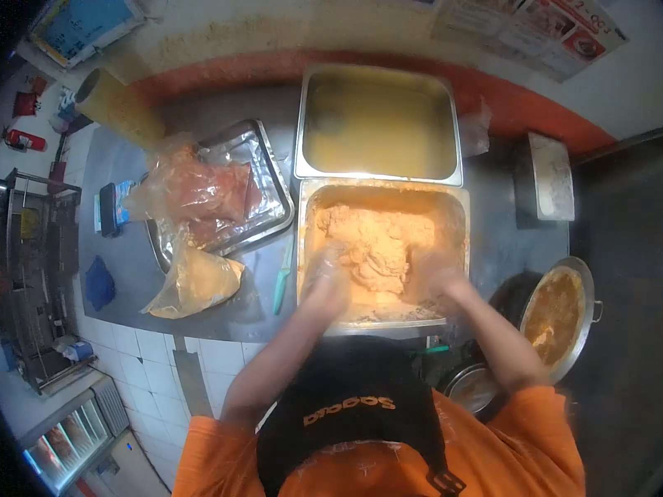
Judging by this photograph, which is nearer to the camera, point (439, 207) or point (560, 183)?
point (439, 207)

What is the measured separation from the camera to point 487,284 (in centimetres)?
80.6

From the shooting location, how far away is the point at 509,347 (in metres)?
0.29

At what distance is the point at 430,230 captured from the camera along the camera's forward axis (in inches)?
22.06

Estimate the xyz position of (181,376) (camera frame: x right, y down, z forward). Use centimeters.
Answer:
(-108.8, 90.6, 142.4)

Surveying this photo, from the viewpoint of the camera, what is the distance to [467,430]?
20.8 centimetres

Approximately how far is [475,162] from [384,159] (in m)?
0.49

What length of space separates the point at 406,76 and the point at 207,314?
734 millimetres

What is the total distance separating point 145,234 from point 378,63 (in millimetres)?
708

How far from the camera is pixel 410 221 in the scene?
0.57 meters

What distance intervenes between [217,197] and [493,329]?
576mm

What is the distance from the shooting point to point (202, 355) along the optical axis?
141.8cm

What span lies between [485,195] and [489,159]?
0.14 metres

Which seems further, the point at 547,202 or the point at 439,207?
the point at 547,202

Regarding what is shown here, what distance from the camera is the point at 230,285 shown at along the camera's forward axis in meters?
0.53

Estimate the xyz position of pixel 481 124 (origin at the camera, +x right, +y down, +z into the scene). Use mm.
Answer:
(404, -342, 549)

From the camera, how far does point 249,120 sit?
0.55m

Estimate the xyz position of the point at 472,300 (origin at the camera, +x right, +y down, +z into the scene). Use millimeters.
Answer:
(224, 86, 359)

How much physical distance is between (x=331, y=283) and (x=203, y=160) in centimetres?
46.0

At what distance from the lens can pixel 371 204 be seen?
54.1 cm
